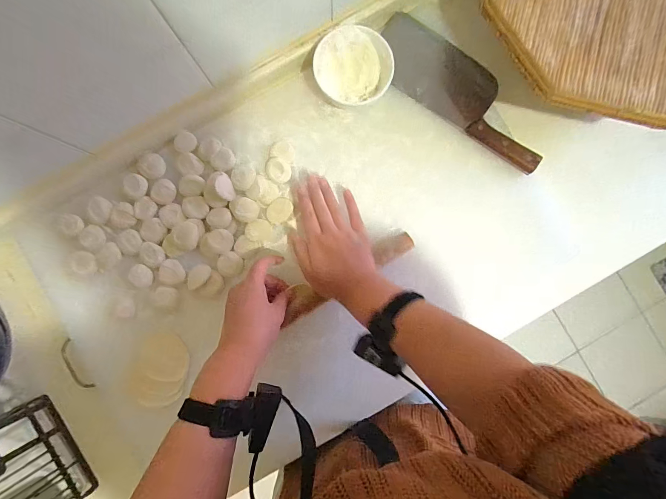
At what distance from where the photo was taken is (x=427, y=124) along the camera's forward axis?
511 millimetres

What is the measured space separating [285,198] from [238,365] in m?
0.26

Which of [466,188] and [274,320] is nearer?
[274,320]

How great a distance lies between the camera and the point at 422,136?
0.51 metres

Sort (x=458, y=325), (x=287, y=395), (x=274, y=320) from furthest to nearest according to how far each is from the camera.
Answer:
(x=287, y=395) → (x=274, y=320) → (x=458, y=325)

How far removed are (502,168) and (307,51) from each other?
0.35m

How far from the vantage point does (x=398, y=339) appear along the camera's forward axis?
0.38m

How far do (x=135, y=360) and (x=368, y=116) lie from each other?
0.53m

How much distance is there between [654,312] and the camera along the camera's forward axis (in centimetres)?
128.8

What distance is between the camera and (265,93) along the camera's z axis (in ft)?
1.67

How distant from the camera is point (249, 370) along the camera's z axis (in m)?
0.39

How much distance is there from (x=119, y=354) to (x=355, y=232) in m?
0.41

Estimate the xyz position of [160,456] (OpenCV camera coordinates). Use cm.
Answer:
(-17.7, 21.3, 33.7)

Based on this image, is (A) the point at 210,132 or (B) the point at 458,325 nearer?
(B) the point at 458,325

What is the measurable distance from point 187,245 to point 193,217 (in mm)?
45

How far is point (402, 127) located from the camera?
51.3 cm

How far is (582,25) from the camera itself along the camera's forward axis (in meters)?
0.44

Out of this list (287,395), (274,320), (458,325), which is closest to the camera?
(458,325)

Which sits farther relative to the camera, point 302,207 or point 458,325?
point 302,207

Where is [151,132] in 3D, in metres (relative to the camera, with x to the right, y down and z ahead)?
(-0.281, -0.181, 0.508)

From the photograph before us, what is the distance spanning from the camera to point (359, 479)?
29.2 cm

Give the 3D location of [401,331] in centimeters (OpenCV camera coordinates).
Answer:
(8.0, 9.6, 38.3)

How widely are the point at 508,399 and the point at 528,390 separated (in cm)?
1.8
